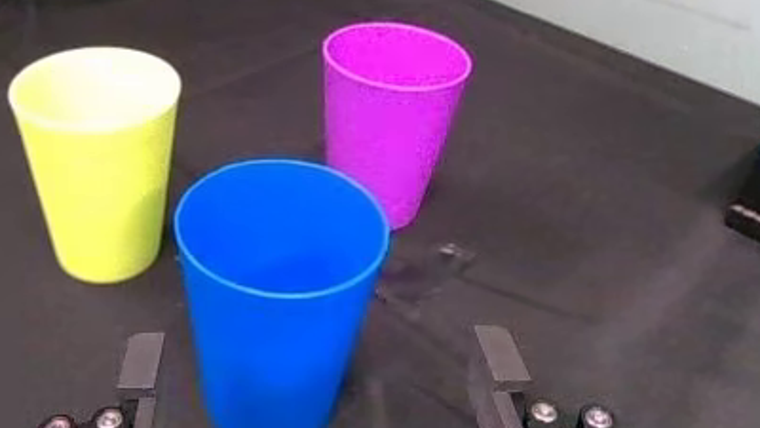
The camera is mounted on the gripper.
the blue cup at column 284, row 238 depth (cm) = 26.0
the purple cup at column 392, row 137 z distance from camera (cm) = 31.3
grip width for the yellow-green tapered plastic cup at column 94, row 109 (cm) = 5.0
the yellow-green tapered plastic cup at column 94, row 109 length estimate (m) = 0.096
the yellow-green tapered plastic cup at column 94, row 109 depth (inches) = 12.3
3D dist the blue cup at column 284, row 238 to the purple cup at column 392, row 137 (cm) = 7.7
